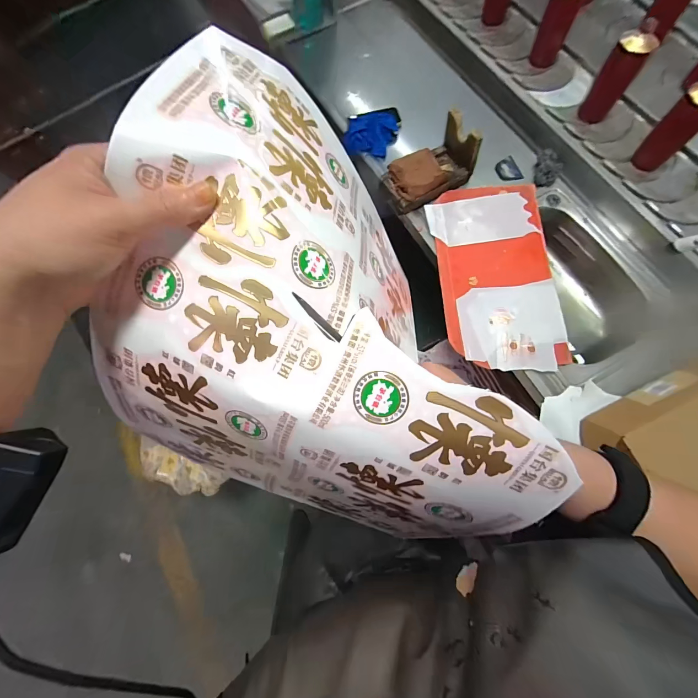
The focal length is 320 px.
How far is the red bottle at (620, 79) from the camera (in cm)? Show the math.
Edge pixels: (647, 31), (581, 121)
Physical size ≈ 27.5 cm
Size in pixels = √((647 - 581)² + (121 - 31)²) = 112 px
Depth = focal length × physical size / size in pixels = 320 × 27.5 / 112 = 78.6 cm
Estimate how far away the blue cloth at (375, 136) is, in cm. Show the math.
Edge pixels: (344, 133), (398, 133)
Physical size ≈ 15.9 cm
Size in pixels = 398 - 344 = 54 px
Depth = focal length × physical size / size in pixels = 320 × 15.9 / 54 = 94.2 cm
